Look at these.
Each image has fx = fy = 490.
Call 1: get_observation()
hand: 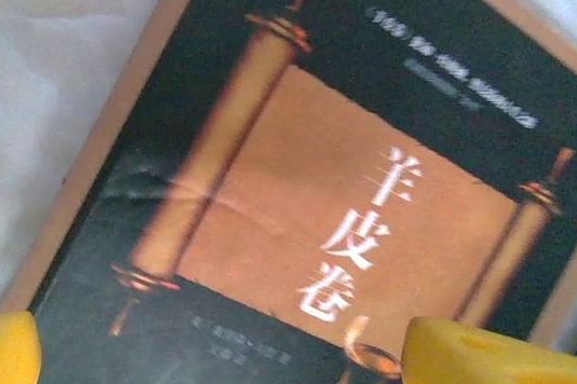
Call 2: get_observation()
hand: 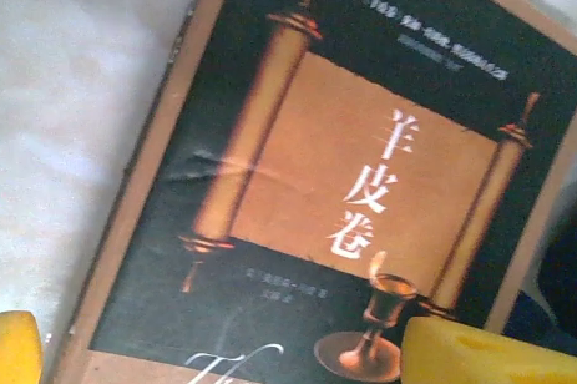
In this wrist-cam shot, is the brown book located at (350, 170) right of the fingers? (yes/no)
Yes.
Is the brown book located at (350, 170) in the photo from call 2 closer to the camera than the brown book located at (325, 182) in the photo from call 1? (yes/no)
No.
